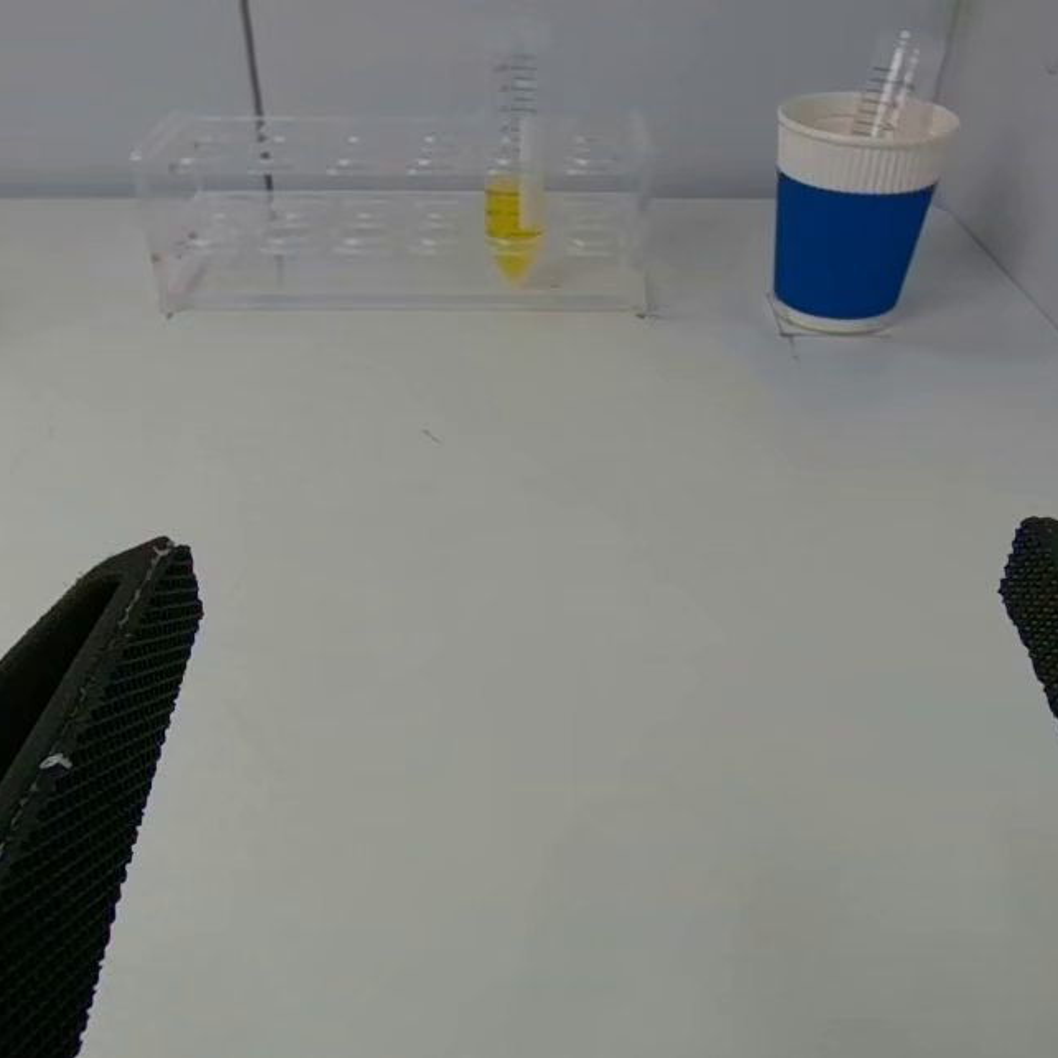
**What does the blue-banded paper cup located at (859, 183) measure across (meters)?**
about 0.063 meters

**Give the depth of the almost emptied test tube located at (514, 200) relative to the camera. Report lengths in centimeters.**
about 49.6 centimeters

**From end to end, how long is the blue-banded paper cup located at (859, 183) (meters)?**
about 0.089 meters

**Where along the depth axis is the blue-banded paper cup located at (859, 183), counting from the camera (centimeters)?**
about 45.1 centimeters

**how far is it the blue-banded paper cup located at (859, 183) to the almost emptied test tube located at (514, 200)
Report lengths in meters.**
about 0.153 meters

